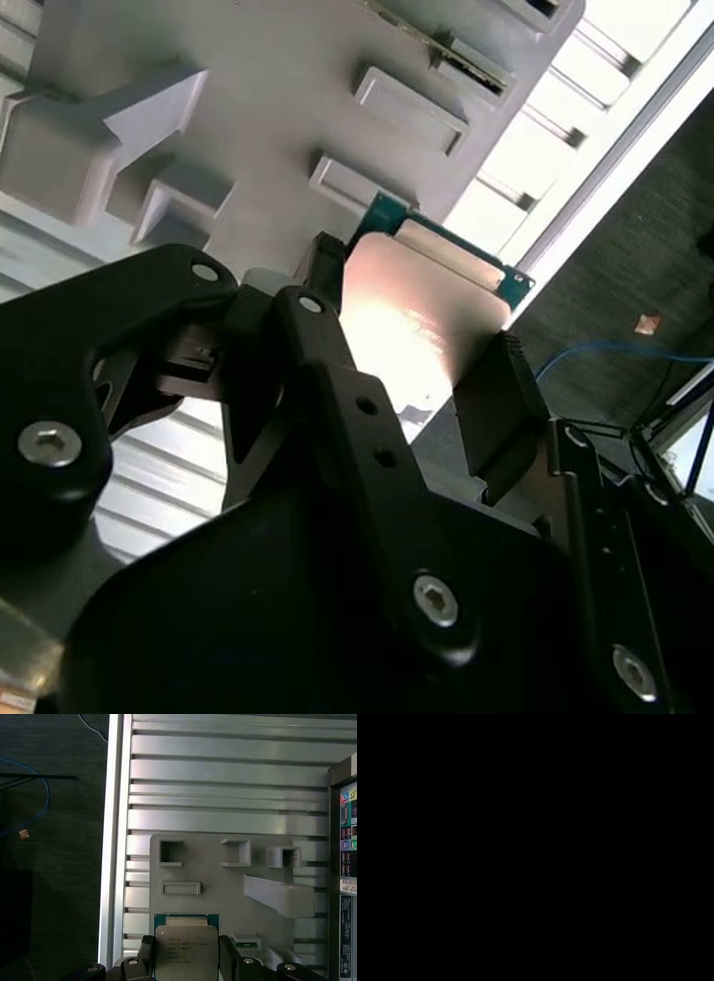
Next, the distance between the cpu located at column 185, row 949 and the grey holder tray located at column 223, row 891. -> 19.8 cm
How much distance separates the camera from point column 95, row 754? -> 117.8 cm
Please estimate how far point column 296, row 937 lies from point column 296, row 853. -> 13.6 cm
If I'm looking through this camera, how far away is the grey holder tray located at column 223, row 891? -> 33.1 cm
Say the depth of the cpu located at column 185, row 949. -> 14.2 cm
